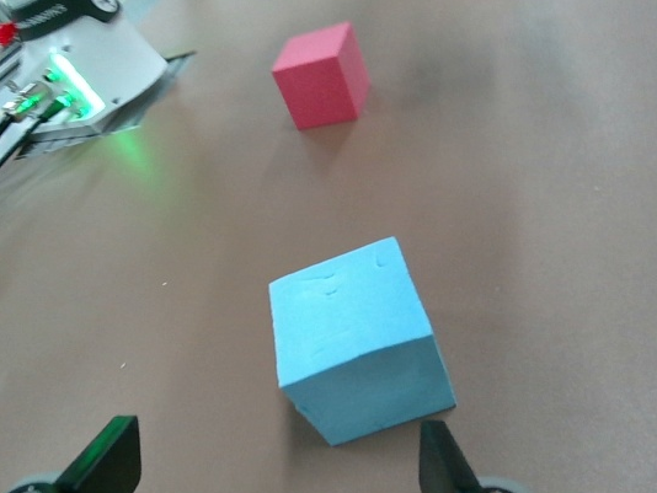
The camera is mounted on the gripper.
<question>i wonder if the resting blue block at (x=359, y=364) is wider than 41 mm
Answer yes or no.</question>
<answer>Yes.</answer>
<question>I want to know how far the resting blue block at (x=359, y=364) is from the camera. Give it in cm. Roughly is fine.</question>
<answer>19</answer>
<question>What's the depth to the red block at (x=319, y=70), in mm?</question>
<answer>387</answer>
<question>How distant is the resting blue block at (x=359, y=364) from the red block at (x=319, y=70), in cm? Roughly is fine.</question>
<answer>28</answer>
